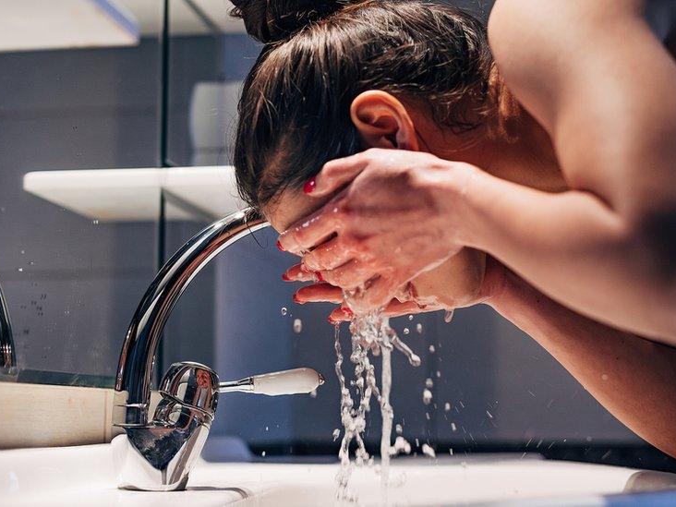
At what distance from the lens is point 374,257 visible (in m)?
0.57

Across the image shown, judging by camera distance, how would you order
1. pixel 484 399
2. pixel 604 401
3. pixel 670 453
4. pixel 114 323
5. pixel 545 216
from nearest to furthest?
pixel 545 216 → pixel 670 453 → pixel 604 401 → pixel 114 323 → pixel 484 399

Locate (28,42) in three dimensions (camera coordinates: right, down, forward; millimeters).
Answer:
(-247, -169, 713)

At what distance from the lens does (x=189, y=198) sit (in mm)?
1099

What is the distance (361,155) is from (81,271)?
0.36m

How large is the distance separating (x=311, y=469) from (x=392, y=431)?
16 cm

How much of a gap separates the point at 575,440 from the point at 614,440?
0.05 meters

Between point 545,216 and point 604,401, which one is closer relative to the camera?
point 545,216

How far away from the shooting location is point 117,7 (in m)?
0.99

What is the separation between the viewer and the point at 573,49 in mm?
413

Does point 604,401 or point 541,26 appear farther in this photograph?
point 604,401

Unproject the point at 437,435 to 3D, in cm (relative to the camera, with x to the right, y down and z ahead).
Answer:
(12, 22, 108)

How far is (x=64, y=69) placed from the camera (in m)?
0.77

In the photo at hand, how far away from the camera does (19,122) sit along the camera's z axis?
0.70 meters

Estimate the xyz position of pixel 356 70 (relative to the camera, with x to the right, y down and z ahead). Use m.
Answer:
(0.01, -0.12, 0.58)

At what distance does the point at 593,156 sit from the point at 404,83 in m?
0.21

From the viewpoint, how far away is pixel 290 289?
1.12 metres

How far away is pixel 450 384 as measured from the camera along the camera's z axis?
1089 mm

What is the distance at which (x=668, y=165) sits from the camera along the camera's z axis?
0.37 metres

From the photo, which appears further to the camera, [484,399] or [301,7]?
[484,399]

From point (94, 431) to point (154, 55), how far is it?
0.48 meters

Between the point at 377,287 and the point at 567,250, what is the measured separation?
21 cm

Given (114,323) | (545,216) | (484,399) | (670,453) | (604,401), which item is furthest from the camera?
(484,399)
